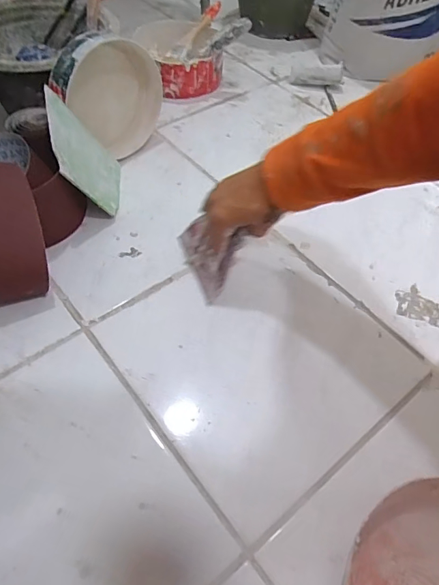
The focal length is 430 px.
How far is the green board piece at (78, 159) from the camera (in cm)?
60.8
